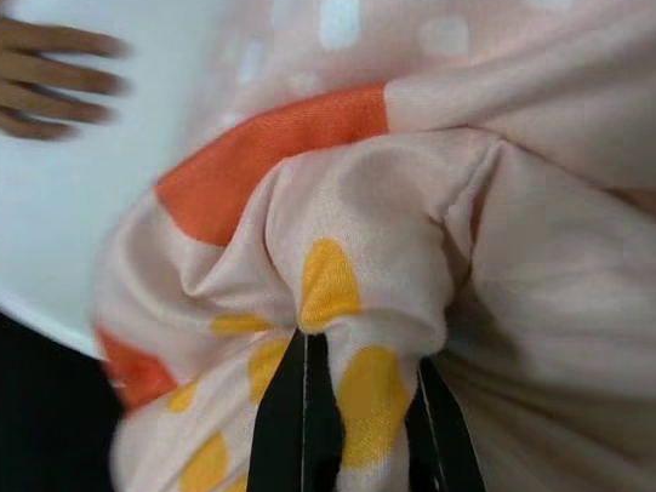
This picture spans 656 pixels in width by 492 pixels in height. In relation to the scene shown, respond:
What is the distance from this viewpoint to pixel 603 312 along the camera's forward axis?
8.2 centimetres

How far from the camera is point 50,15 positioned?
353mm

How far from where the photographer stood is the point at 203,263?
0.122 meters

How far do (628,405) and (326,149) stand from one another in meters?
0.071

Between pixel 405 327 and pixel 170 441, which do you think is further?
pixel 170 441

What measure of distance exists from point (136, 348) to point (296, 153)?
2.81 inches

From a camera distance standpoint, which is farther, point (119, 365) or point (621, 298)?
point (119, 365)

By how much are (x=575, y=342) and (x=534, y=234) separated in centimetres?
2.1

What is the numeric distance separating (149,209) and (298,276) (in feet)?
0.191

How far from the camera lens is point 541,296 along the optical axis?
85 mm

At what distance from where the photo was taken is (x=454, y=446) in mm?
70

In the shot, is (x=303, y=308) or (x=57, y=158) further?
(x=57, y=158)

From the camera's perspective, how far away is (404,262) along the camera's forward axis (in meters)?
0.073

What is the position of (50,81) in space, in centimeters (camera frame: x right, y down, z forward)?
(-19.8, -11.7, 34.4)

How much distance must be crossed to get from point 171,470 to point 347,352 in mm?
67

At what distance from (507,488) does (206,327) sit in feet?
0.241

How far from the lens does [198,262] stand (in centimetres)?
12.3

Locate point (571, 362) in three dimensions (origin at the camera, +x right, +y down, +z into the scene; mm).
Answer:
(42, 20, 87)

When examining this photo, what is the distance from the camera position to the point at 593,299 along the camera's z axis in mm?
82

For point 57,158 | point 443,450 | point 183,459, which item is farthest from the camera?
point 57,158

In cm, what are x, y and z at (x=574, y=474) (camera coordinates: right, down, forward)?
(4.4, 4.1, 8.9)

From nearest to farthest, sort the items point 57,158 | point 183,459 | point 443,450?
point 443,450
point 183,459
point 57,158

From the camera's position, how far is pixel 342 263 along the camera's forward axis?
75 mm
